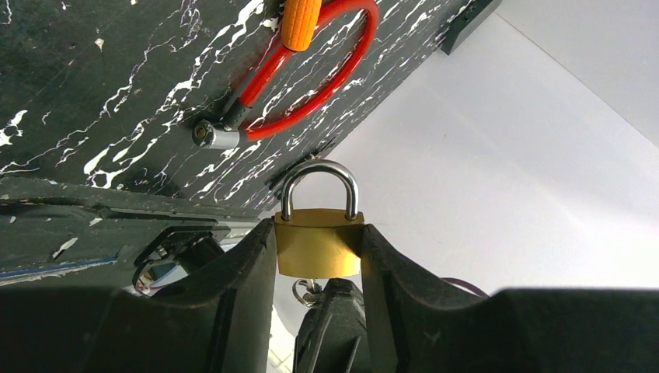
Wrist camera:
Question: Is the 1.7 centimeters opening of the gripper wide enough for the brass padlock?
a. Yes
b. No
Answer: b

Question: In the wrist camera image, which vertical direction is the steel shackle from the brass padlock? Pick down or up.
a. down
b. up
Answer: b

